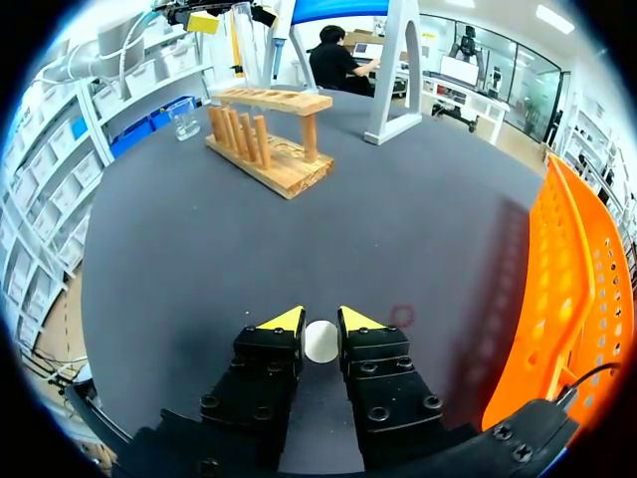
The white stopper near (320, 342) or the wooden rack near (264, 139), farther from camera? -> the wooden rack
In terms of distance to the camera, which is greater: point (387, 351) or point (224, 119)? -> point (224, 119)
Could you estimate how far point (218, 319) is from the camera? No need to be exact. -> 0.13 metres
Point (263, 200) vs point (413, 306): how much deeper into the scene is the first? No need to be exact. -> 0.07 metres
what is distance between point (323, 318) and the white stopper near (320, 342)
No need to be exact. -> 0.04 metres
